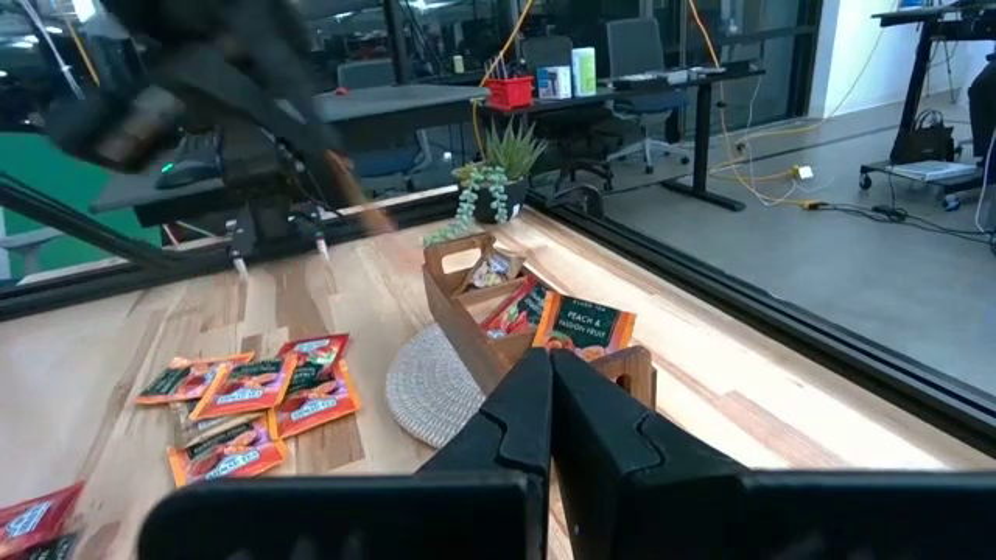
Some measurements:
<question>Seen from the wrist camera, is moving the red sachet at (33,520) toward the wooden tray at (489,357) a move to the right or to the left?
(A) right
(B) left</question>
<answer>A</answer>
<question>Gripper should back off from the red sachet. Down or up in the image?
(A) down
(B) up</question>
<answer>B</answer>
<question>Is the gripper's fingertip position short of the wooden tray at (489,357) after moving 11cm forward?
(A) No
(B) Yes</question>
<answer>B</answer>
<question>To get the red sachet onto the wooden tray at (489,357), is the required image direction down or up?
(A) down
(B) up</question>
<answer>B</answer>
